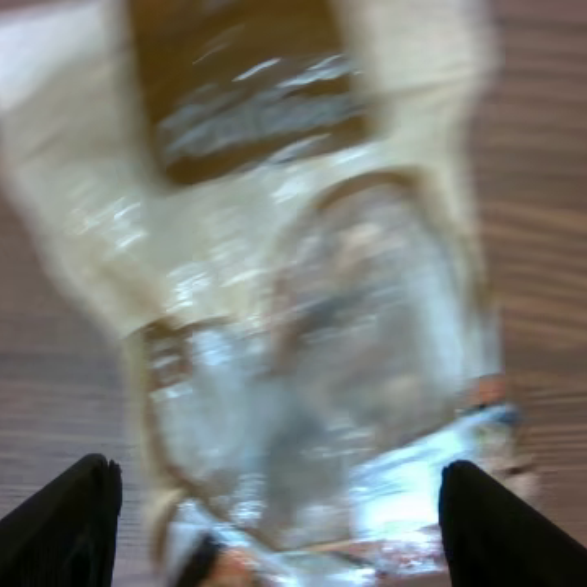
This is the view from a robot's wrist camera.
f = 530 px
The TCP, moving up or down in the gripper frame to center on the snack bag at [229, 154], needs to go 3.9 centimeters up.
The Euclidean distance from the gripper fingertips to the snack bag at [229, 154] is 11.7 centimeters.
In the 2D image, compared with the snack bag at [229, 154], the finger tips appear lower.
